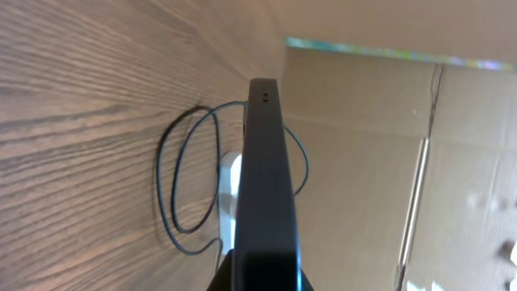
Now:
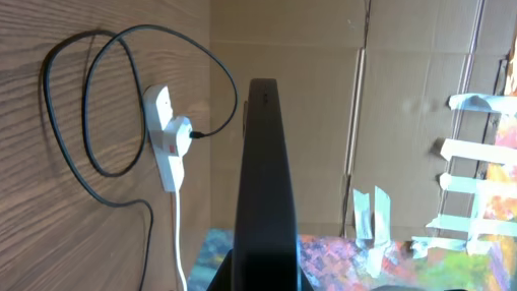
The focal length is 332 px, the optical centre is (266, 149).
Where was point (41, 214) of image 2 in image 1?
[128, 259]
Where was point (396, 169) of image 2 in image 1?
[457, 267]
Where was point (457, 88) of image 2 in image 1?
out of view
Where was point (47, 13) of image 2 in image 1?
[170, 88]
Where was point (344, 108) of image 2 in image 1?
[404, 194]
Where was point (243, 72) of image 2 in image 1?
[305, 147]
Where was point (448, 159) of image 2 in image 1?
out of view
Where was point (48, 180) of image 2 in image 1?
[140, 229]
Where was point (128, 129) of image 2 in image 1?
[204, 190]
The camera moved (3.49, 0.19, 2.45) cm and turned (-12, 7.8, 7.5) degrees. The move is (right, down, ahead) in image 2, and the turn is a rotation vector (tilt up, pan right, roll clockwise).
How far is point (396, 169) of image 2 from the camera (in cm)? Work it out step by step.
Match in image 1: (457, 267)
Lens distortion: small
With the camera's turn undone = (457, 267) rotated by (12, -7.8, -7.5) degrees = (402, 168)
Parallax in x = 402 - 396 = 6 px, too small to triangulate
Depth by eye ~ 100.5 cm
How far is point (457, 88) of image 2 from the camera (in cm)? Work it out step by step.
Match in image 1: out of view, so can't triangulate
Depth by eye ~ 92.8 cm
